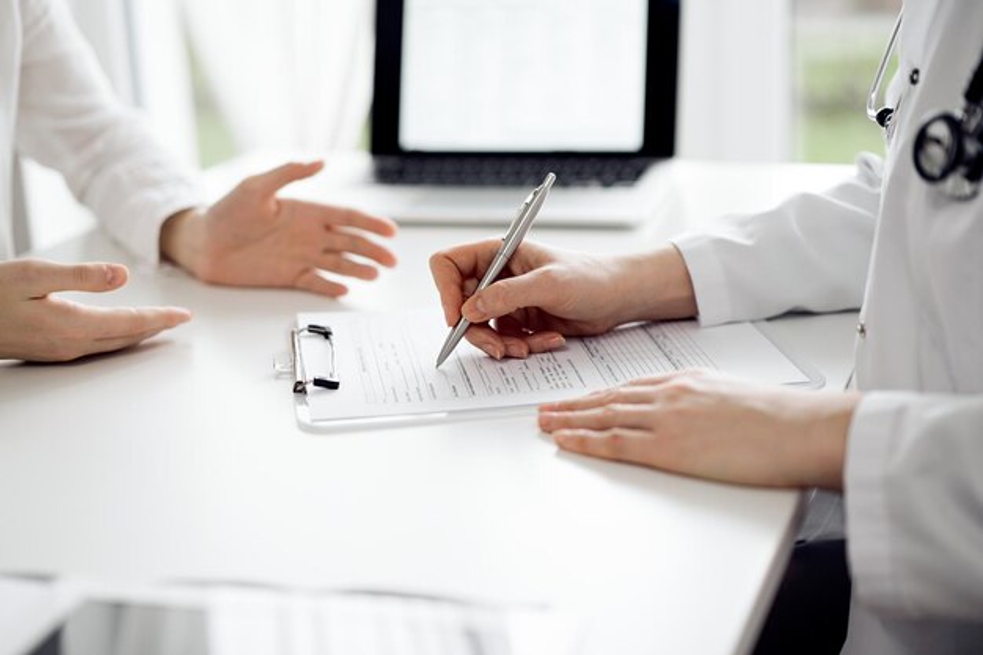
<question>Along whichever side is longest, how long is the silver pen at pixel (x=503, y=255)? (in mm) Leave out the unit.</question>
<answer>134</answer>
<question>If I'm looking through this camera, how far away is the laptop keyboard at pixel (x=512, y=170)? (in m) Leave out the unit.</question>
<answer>1.489</answer>
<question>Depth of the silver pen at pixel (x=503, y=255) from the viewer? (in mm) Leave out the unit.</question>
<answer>1024</answer>
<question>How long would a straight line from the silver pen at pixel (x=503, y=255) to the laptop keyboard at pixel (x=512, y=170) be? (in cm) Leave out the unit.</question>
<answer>47.4</answer>
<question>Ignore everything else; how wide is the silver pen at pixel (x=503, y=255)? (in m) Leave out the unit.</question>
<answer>0.010</answer>
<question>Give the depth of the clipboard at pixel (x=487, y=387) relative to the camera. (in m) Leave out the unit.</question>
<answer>0.990</answer>
